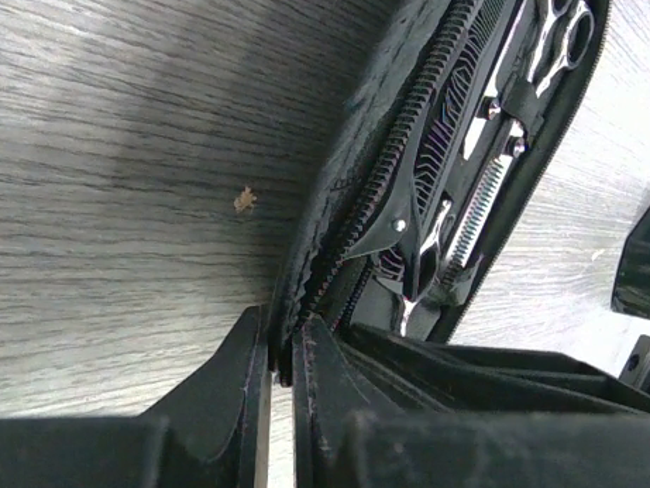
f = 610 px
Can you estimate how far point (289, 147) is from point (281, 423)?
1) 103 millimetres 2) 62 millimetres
1) 103 millimetres
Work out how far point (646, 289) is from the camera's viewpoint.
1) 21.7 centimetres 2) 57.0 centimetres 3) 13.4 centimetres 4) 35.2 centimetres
2) 57.0 centimetres
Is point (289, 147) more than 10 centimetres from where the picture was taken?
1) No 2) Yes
2) Yes
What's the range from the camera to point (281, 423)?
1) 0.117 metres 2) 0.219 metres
2) 0.219 metres
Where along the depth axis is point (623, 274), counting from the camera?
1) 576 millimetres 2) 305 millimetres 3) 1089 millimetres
1) 576 millimetres
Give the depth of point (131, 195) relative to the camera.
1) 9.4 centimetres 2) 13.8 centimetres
2) 13.8 centimetres
